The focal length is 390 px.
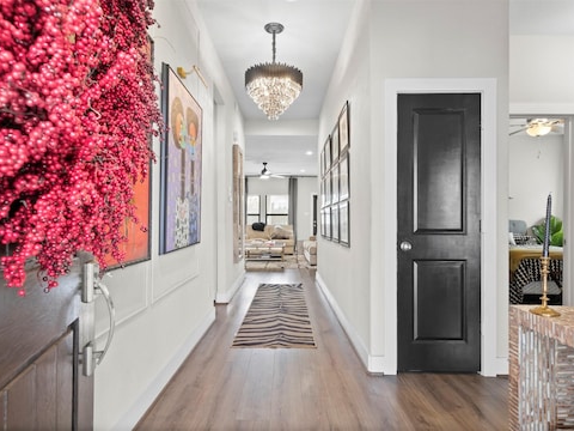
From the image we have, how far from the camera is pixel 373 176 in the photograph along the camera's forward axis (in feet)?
9.35

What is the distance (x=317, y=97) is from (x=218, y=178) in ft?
7.15

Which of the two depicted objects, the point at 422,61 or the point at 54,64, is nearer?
the point at 54,64

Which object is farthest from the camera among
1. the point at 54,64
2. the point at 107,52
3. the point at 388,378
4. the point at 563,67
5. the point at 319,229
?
the point at 319,229

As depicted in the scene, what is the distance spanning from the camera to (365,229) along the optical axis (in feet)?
10.1

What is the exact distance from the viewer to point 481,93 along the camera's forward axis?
2.85 metres

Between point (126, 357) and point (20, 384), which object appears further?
point (126, 357)

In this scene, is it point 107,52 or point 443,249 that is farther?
point 443,249

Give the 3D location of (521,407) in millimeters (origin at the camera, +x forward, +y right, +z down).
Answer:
(1651, 998, 815)

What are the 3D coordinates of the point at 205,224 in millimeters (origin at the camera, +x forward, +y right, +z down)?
(3834, -817, 90)

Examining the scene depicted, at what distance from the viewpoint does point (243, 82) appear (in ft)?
16.9

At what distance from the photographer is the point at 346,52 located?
384 centimetres

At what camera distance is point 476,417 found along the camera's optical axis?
218 centimetres

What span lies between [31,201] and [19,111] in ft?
0.48

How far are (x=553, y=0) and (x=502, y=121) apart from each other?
1163mm

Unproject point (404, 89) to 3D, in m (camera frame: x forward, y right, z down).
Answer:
(2.82, 0.86, -0.92)

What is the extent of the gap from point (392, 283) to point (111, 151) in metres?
2.43

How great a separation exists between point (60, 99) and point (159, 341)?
2181 mm

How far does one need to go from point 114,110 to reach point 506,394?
279cm

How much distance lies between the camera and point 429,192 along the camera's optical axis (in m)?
2.85

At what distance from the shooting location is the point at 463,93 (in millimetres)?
2854

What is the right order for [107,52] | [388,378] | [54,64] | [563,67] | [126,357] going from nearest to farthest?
[54,64] → [107,52] → [126,357] → [388,378] → [563,67]

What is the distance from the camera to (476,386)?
2.61 metres
